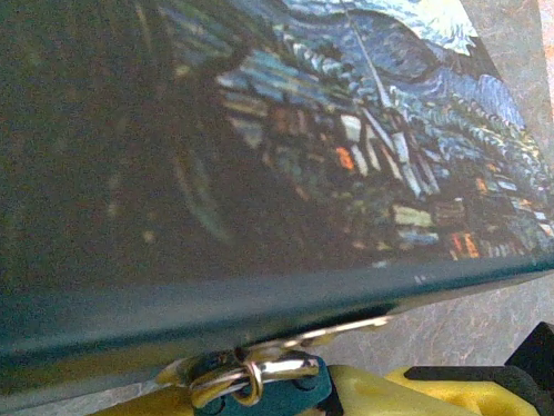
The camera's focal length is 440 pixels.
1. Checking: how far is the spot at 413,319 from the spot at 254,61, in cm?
22.9 cm.
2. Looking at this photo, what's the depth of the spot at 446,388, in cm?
12.6 cm.
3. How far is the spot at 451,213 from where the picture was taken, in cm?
7.4 cm.
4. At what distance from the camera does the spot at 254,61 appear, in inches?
2.4 in.
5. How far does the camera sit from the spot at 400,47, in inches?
3.5 in.
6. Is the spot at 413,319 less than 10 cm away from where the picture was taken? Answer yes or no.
No.
